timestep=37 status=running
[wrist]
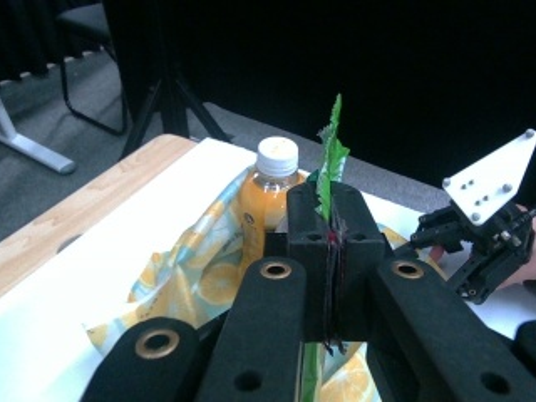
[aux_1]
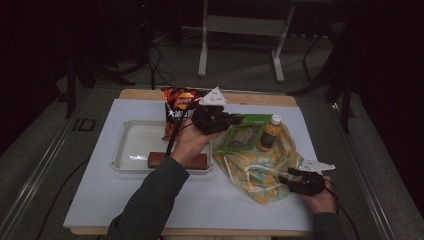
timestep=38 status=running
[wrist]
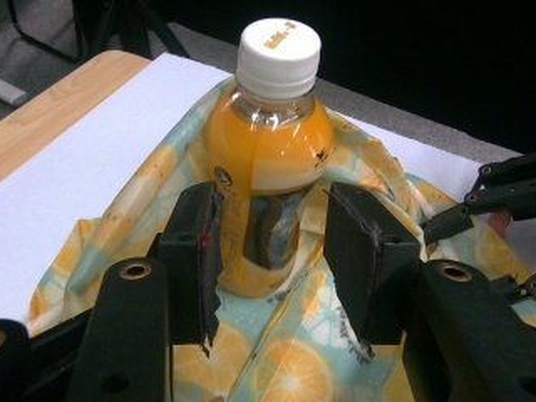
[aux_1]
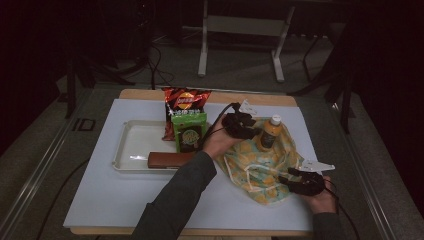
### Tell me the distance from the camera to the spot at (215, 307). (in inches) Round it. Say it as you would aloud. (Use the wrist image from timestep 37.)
Fourteen inches.

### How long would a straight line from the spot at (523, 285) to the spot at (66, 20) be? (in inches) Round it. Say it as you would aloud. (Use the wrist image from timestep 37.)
Sixty-nine inches.

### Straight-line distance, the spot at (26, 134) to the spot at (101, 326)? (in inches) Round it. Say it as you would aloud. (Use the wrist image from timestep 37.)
Sixty-eight inches.

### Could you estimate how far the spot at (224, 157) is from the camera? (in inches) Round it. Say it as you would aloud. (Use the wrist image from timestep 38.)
Six inches.

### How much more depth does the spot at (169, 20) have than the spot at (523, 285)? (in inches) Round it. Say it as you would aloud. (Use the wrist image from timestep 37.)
Thirty-six inches.

